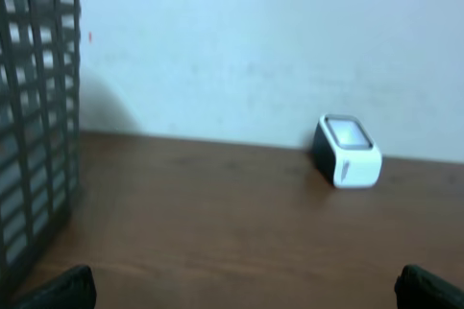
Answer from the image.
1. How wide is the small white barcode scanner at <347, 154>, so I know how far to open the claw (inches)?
roughly 4.8 inches
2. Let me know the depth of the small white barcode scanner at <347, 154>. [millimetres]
roughly 493 millimetres
